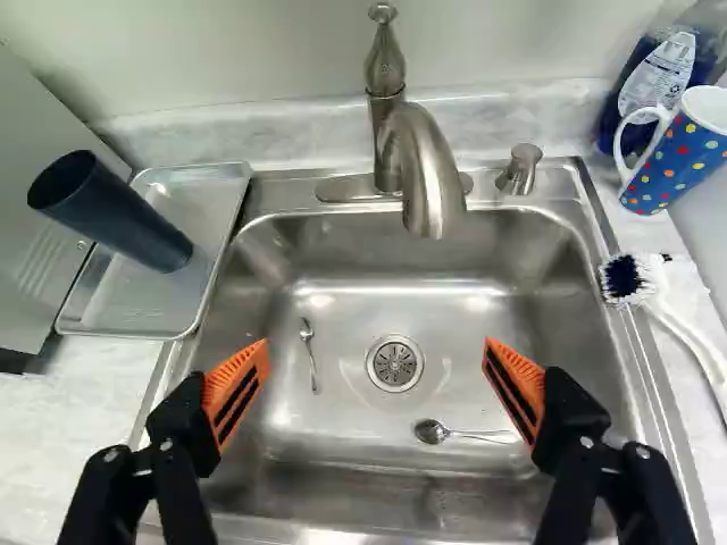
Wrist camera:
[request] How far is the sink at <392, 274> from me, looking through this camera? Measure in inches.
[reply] 23.0 in
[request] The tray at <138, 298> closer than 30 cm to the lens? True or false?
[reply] false
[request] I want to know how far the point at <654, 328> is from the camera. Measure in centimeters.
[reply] 31.8 cm
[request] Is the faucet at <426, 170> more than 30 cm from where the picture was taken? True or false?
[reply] false
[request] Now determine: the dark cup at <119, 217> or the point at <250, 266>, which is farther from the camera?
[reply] the point at <250, 266>
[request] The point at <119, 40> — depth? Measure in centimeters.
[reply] 36.5 cm
